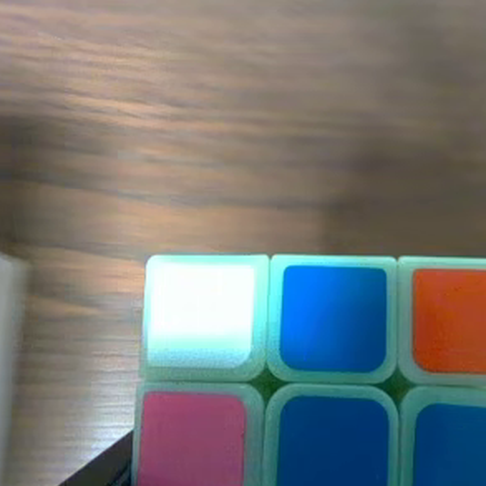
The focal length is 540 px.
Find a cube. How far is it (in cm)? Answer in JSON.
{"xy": [332, 299], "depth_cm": 7.5}
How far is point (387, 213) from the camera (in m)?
0.225
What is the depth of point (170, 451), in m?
0.071
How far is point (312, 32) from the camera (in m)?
0.233
